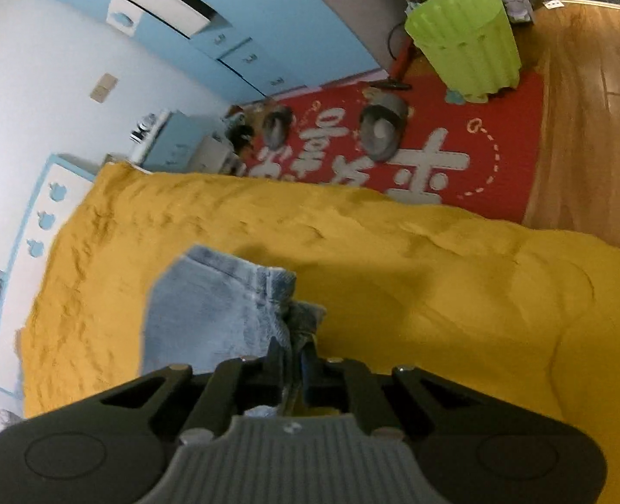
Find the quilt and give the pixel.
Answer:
[427,278]

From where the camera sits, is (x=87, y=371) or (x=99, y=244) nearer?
(x=87, y=371)

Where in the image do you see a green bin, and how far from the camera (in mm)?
(464,40), 624 mm

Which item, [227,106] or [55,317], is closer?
[55,317]

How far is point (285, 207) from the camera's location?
0.372 meters

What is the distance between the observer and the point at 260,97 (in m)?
1.735

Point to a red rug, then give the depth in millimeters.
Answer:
(427, 140), 914 millimeters

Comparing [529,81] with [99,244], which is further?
[99,244]

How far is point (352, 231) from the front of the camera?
279 millimetres

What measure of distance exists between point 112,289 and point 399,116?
0.964 m

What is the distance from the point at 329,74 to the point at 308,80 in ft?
0.474

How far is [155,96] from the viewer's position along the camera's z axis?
5.386 ft

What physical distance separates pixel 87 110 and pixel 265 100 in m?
1.064

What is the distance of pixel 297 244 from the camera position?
1.002 feet

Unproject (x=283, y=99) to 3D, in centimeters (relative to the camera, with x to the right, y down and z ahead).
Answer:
(-13.7, -84.3, 164.7)

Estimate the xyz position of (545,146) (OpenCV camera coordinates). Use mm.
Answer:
(610, -279, 645)

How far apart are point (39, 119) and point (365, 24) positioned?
173.0cm

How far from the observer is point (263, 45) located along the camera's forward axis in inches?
46.94

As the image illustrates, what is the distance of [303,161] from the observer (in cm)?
129.5

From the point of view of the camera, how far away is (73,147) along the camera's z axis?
1411 mm
